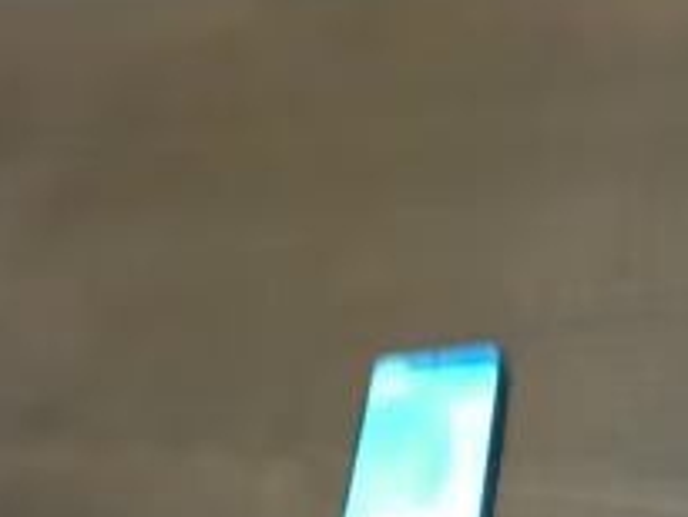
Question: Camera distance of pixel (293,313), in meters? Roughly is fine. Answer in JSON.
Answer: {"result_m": 0.64}

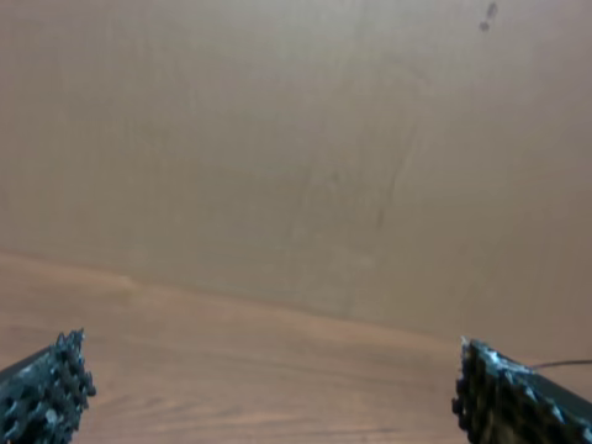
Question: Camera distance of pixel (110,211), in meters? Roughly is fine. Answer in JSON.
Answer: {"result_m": 0.59}

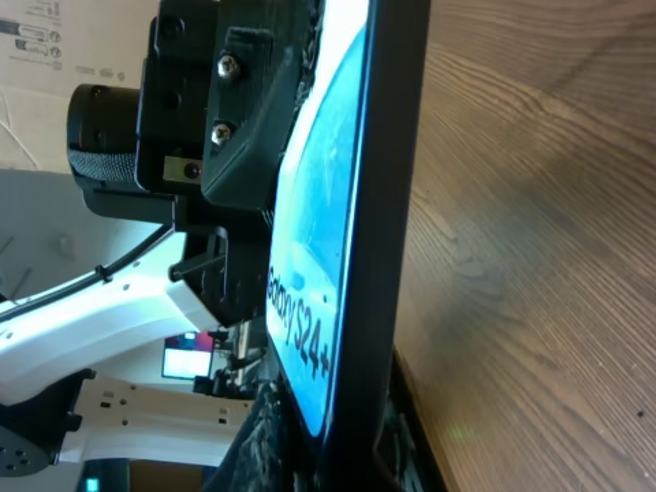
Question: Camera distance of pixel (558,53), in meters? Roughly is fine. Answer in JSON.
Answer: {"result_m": 0.36}

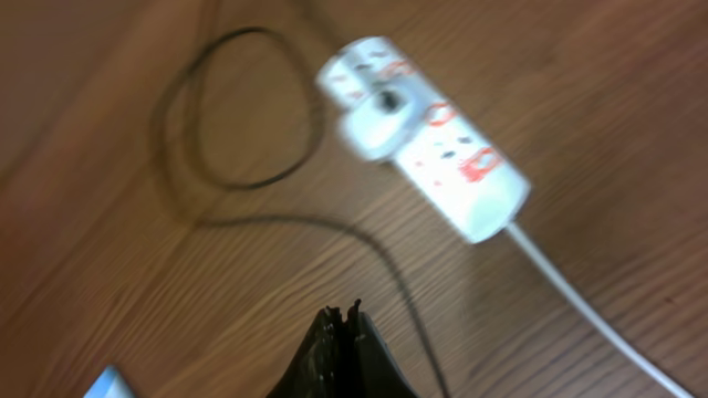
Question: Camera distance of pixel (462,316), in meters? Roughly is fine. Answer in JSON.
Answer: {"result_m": 0.31}

